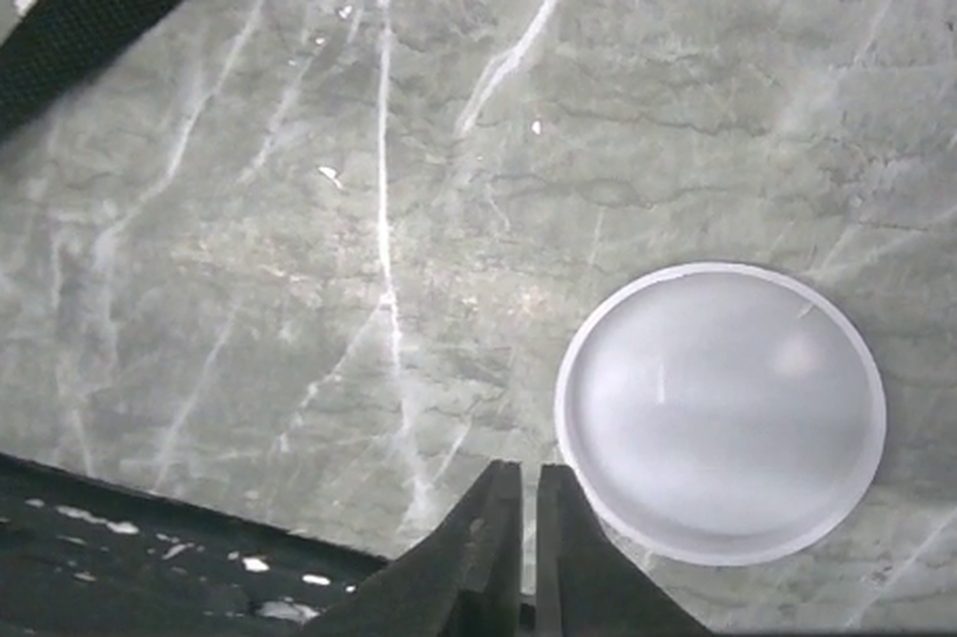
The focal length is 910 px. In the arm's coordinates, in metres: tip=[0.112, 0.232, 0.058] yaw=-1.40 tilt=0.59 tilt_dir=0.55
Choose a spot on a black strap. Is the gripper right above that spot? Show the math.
Black strap: at (103, 13)
Where the gripper would land: (591, 378)
Offset right in the picture ≈ -0.105 m
Offset up in the picture ≈ 0.075 m
Picture right, in the arm's axes = (cos(yaw), sin(yaw)) = (cos(-1.40), sin(-1.40)) = (0.170, -0.985)
Picture up, in the arm's axes = (-sin(yaw), cos(yaw)) = (0.985, 0.170)
Move = offset right · picture right + offset up · picture up = -0.105 · (0.170, -0.985) + 0.075 · (0.985, 0.170) = (0.056, 0.116) m
New position = tip + move = (0.112, 0.232) + (0.056, 0.116) = (0.168, 0.348) m
Distance to move = √(0.056² + 0.116²) = 0.129 m
Lined up (within 0.02 m)? 0.129 ≥ 0.02, so no
